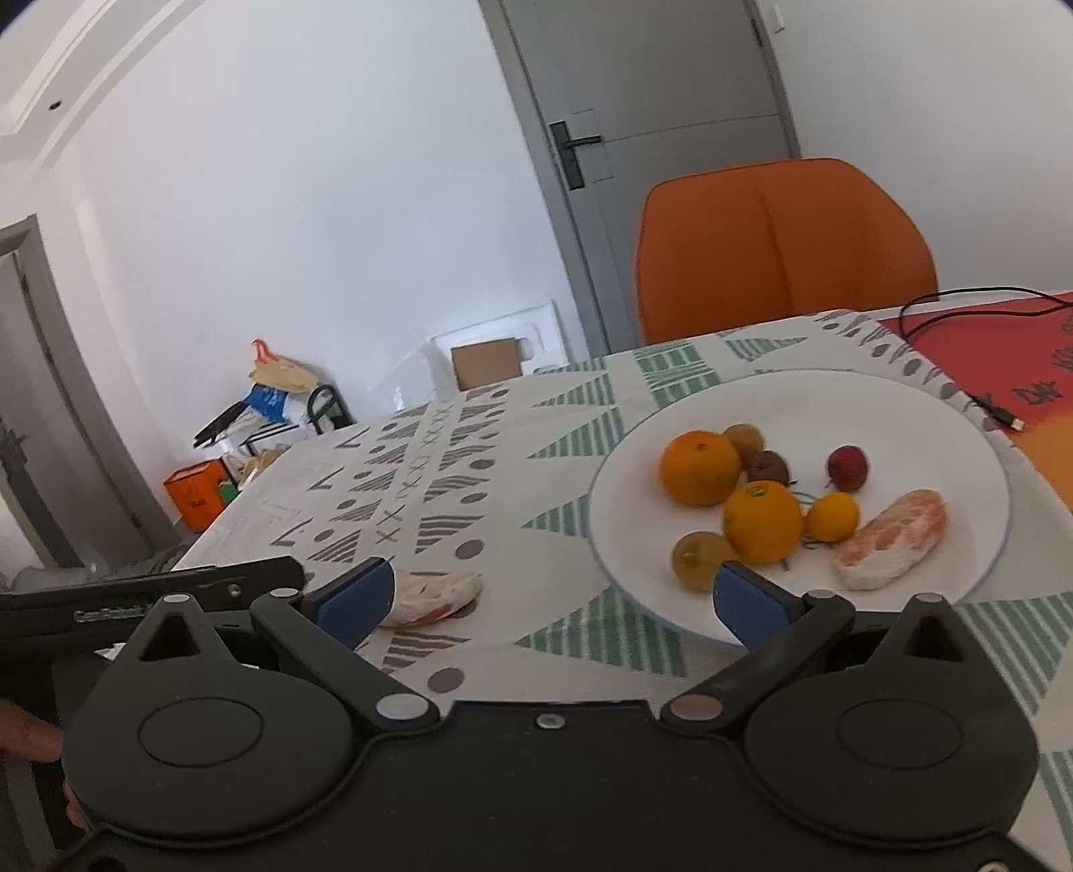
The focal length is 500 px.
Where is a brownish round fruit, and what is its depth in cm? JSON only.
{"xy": [698, 555], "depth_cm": 20.0}
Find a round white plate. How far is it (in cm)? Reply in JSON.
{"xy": [914, 440], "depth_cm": 21.7}
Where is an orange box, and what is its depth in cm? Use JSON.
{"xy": [192, 488], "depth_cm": 201.8}
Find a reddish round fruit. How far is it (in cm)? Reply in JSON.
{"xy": [847, 464], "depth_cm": 22.1}
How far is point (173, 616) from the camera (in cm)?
6.7
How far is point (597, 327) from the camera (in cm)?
168.3
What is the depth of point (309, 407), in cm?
170.2
